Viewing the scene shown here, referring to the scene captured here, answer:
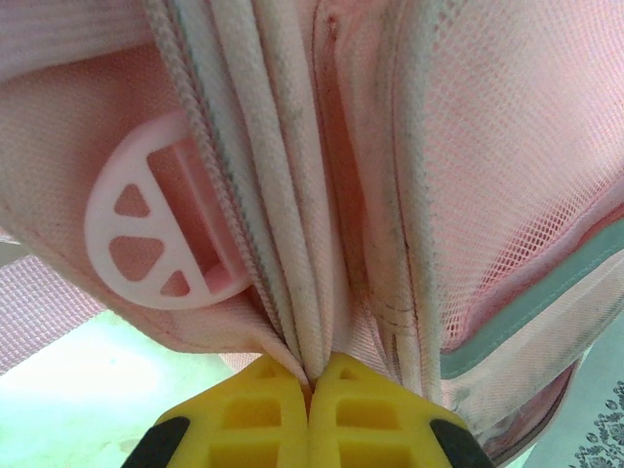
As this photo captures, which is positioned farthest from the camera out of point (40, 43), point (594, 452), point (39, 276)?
point (594, 452)

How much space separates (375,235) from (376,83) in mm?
32

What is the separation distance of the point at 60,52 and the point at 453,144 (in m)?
0.081

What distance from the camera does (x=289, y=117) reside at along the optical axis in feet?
0.217

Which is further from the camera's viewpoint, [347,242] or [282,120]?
[347,242]

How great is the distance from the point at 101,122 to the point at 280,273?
0.047 metres

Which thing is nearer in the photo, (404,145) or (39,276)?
(404,145)

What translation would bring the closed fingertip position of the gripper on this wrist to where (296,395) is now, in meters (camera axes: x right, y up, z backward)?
(-0.002, 0.005, 0.022)

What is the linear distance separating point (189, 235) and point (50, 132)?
33 millimetres

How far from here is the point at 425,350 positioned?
99 mm

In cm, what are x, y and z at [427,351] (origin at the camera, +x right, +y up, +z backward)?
(3.2, -3.0, -9.9)

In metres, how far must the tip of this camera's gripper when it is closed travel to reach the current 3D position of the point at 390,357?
0.023

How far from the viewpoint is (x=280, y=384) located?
2.99 inches

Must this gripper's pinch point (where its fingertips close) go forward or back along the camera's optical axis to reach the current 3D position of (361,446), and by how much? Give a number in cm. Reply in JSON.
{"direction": "back", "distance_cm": 3.4}

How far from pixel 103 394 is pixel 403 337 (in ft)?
0.364

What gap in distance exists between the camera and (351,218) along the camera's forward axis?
9.0cm

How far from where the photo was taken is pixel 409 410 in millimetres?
66

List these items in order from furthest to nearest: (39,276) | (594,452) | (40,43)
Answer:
(594,452), (39,276), (40,43)

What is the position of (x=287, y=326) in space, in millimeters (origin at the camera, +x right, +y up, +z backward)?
(-4, -19, -80)

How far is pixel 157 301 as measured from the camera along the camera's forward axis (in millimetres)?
81

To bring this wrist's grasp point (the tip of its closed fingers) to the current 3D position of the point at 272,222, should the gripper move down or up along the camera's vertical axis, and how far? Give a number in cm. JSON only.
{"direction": "up", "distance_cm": 3.7}

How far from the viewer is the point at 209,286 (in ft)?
0.270

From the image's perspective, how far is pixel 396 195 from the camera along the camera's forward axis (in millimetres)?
81

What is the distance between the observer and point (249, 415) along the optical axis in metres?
0.073

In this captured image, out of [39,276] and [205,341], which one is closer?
[205,341]

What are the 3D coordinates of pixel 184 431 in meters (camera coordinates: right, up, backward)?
(-0.019, -0.031, -0.060)
